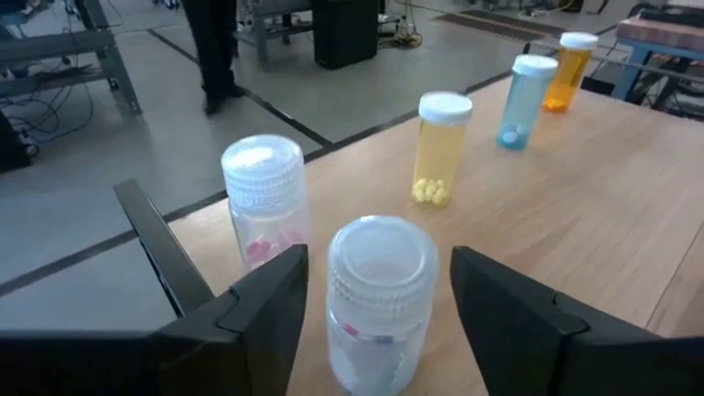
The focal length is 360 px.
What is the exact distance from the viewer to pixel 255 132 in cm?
223.2

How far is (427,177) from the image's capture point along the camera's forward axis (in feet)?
0.674

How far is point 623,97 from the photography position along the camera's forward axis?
1325 mm

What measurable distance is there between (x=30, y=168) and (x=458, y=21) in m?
4.421

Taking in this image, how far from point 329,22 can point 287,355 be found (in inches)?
129.28

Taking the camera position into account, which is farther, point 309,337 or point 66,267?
point 66,267

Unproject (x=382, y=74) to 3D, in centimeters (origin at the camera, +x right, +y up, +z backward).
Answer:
(24.0, 109.5, -307.3)

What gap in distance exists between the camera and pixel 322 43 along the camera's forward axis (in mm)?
3155

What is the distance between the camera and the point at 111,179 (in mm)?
1836

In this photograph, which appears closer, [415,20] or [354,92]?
[354,92]

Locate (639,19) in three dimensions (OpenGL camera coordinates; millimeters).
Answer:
(1014, 647, -1254)

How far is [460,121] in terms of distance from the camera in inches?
6.95

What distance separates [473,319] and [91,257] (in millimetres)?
1734

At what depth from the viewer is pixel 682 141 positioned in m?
0.274

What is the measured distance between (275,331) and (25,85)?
8.903 feet

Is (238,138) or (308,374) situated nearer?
(308,374)

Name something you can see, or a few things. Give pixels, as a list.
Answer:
- clear bottle (378, 292)

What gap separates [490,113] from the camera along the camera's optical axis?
0.311 metres
